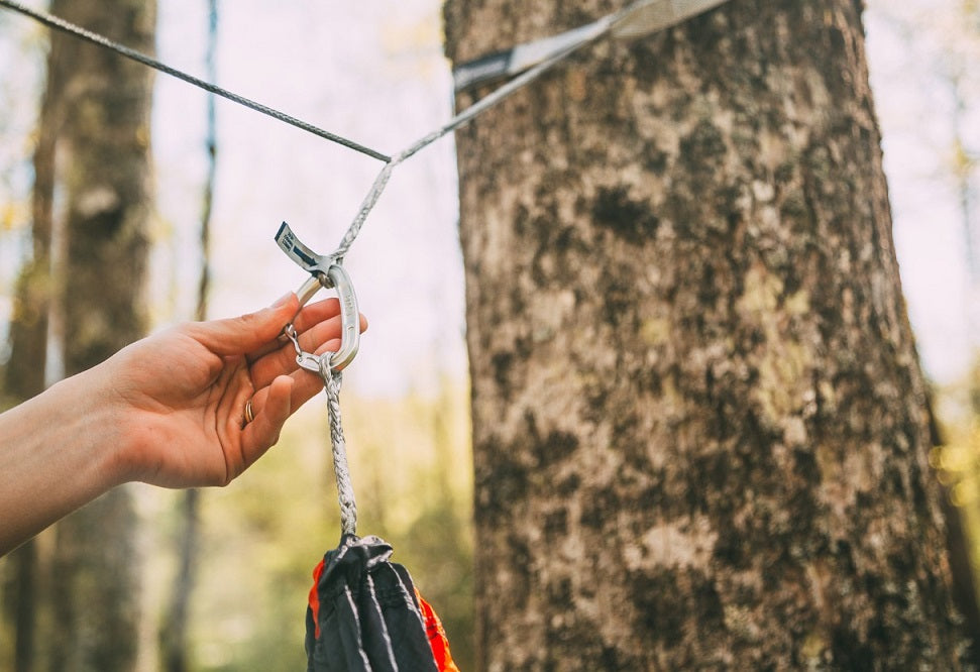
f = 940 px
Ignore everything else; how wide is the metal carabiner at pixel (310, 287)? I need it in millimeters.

Measured across, the metal carabiner at pixel (310, 287) comes to 52 millimeters.

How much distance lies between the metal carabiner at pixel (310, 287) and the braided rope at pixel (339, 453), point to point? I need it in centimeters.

The real-world distance between the metal carabiner at pixel (310, 287) and the braided rope at pixel (339, 453) is approximately 13.9 centimeters.

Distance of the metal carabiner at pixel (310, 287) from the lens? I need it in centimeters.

From the lens, the metal carabiner at pixel (310, 287) is about 65.5 centimeters away.

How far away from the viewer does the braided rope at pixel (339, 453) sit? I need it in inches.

The range from the camera to the braided rope at pixel (339, 453) is 22.5 inches.

